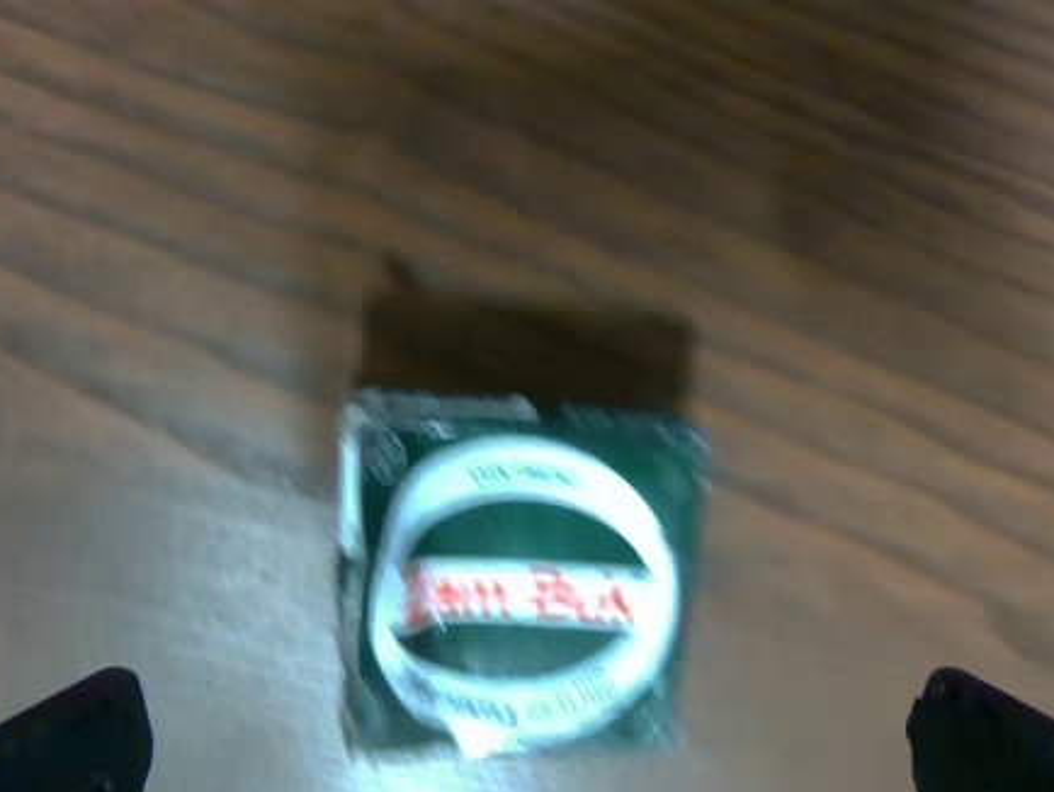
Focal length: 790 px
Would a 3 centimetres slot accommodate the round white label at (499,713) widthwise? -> No.
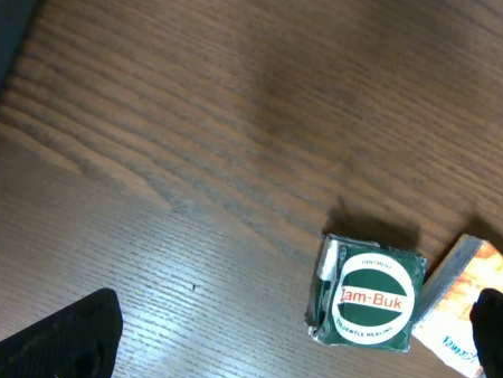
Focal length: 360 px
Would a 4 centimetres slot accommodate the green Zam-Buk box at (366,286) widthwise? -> No.
